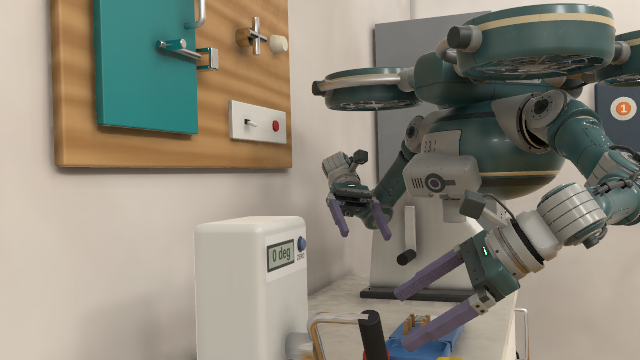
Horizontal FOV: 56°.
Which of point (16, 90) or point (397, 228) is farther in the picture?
point (397, 228)

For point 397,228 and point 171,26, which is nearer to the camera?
point 171,26

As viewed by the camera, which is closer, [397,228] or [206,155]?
[206,155]

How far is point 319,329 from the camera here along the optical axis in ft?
4.35

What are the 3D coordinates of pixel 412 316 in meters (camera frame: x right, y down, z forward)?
(0.190, 0.281, 1.238)

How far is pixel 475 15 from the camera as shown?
7.460 feet

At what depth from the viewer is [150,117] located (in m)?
0.97

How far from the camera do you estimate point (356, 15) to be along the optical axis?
87.45 inches

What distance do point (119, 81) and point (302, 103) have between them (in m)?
0.84

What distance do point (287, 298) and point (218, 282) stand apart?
0.10 metres

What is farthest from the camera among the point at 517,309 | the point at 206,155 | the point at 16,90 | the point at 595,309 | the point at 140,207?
the point at 595,309

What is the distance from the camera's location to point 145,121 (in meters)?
0.95

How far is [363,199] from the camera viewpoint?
126.4 cm

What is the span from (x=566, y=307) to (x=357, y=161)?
83.05 inches

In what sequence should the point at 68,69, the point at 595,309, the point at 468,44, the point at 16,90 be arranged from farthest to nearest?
the point at 595,309, the point at 468,44, the point at 68,69, the point at 16,90

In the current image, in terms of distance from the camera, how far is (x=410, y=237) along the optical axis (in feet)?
5.30

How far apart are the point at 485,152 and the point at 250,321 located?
584mm

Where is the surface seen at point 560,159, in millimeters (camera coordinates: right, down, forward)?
(460, -39, 1153)

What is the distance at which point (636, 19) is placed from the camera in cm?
279.9

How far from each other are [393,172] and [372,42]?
1.11 metres

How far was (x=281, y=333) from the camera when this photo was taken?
2.589 feet

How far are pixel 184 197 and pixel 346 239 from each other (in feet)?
3.27

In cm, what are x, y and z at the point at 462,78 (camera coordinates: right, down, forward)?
(27.2, -19.4, 114.8)
